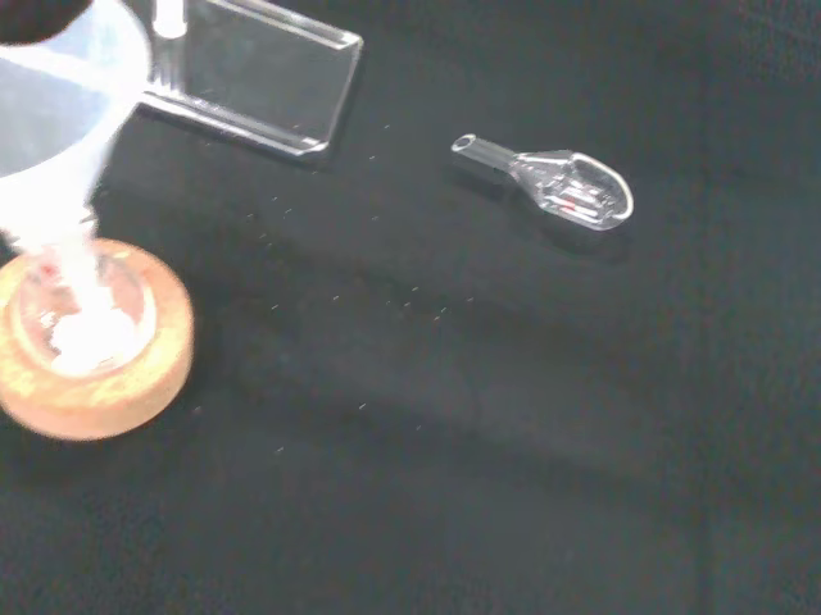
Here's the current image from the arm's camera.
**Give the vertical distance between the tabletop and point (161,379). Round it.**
approximately 0.03 metres

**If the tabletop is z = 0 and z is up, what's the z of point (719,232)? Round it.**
approximately 0.00 metres

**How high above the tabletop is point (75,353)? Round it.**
approximately 0.03 metres

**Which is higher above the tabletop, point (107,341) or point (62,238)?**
point (62,238)

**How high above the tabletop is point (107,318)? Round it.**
approximately 0.04 metres

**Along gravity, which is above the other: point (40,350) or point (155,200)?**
point (40,350)

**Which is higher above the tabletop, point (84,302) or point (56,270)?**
point (56,270)

